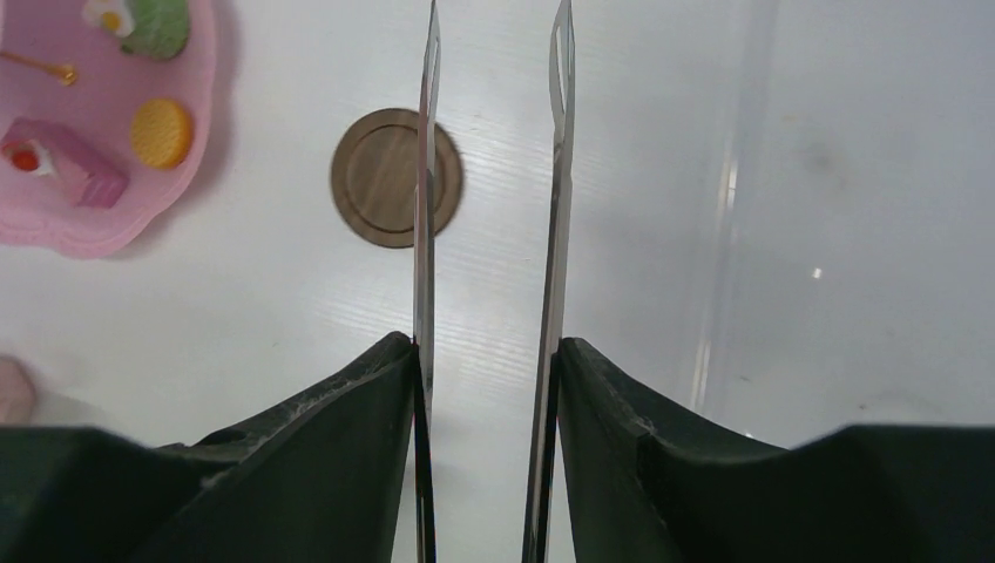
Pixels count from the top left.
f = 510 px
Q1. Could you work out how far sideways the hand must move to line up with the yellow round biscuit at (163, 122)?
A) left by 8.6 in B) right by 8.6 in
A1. A

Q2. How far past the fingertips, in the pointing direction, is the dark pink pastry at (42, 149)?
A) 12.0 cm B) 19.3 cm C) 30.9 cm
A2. B

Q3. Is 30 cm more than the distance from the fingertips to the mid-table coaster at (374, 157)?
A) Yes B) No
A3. A

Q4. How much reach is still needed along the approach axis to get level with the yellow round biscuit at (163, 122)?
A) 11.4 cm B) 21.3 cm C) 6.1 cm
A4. B

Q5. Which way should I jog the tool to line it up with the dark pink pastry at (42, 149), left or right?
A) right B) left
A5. B

